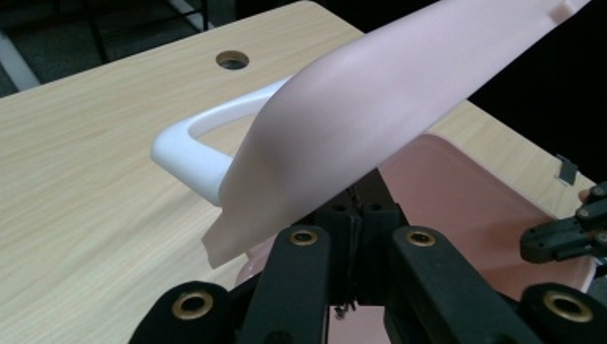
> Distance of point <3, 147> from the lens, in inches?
14.6in
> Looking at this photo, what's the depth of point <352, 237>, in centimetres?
8.4cm
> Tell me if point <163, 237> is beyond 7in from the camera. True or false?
true
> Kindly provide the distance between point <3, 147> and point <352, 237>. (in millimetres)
442mm
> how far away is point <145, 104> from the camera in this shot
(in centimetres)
44.0cm
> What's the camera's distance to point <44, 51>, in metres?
1.406m
